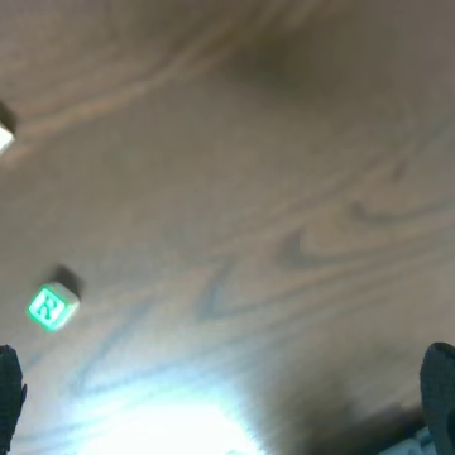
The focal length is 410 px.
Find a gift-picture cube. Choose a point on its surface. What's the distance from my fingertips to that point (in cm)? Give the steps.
Where the fingertips would meet: pixel (214, 376), depth ≈ 9.5 cm
Gift-picture cube: pixel (51, 309), depth ≈ 35.2 cm
Ahead = object depth − fingertip depth = 35.2 − 9.5 = 25.7 cm
Right of the fingertips ≈ -14.1 cm
Down from the fingertips ≈ 3.7 cm
Total distance = √(ahead² + right² + down²) = √(25.7² + (-14.1)² + 3.7²) = 29.5 cm
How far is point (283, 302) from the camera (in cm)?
38.5
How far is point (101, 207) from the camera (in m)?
0.390
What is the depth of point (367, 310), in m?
0.385
